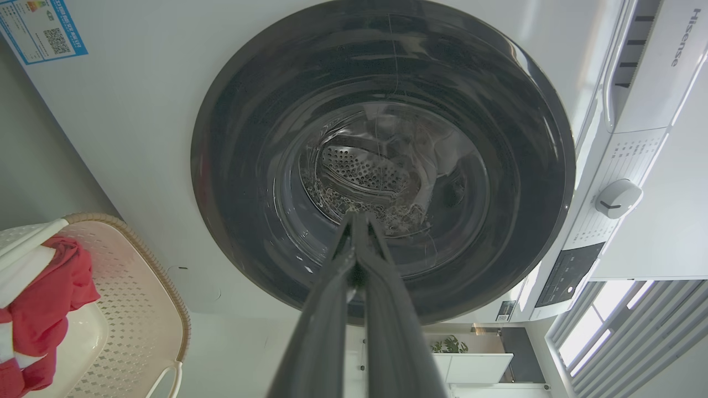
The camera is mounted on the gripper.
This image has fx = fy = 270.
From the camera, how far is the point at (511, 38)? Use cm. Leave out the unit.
25.6
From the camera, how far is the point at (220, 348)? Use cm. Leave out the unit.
75.7
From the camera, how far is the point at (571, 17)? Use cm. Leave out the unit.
24.2
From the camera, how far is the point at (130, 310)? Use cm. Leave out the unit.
42.3
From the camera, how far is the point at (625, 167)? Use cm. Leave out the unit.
31.6
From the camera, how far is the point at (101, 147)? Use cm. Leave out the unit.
36.4
